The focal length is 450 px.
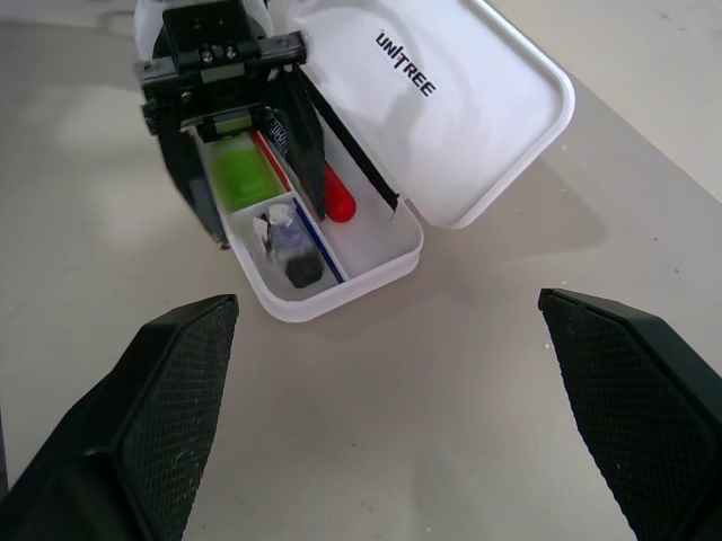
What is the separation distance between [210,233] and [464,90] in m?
0.142

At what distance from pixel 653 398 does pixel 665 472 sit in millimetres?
10

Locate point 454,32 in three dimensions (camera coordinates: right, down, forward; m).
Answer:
(0.050, -0.120, 0.221)

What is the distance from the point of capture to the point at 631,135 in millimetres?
310

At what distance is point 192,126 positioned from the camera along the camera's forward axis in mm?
233

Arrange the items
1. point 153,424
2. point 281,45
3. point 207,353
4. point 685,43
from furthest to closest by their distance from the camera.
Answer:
point 685,43, point 281,45, point 207,353, point 153,424

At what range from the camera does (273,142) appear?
26.0 cm

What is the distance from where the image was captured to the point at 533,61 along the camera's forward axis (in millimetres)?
195

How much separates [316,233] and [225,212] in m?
0.050

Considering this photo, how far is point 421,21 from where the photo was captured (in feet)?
0.764

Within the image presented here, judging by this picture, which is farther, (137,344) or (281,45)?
(281,45)

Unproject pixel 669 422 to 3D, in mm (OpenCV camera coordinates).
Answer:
(45, 21, 62)

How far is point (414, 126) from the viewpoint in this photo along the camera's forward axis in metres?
0.241

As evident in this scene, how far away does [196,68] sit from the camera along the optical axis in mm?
181

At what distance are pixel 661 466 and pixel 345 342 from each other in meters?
0.154

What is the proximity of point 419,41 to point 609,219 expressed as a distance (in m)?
0.152

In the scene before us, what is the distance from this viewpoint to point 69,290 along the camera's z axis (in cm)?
21.3

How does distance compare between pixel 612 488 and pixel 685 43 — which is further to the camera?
pixel 685 43

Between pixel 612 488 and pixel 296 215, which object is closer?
pixel 612 488

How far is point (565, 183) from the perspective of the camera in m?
0.276

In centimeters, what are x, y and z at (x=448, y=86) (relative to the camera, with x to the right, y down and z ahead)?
(4.8, -9.5, 22.6)

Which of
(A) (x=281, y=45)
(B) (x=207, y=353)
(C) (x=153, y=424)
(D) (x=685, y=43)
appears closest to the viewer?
(C) (x=153, y=424)
